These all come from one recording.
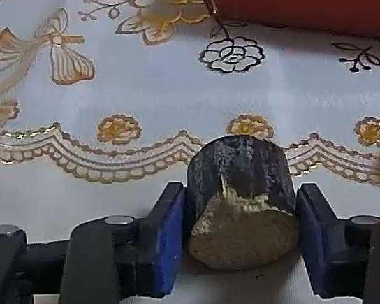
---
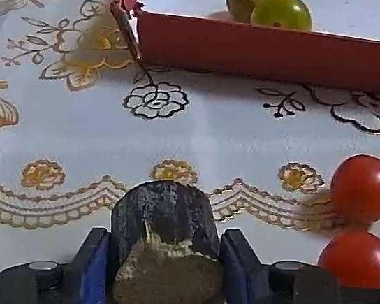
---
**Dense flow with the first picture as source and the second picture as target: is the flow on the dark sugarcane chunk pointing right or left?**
Left

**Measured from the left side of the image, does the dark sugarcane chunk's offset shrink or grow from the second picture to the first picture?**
Grow

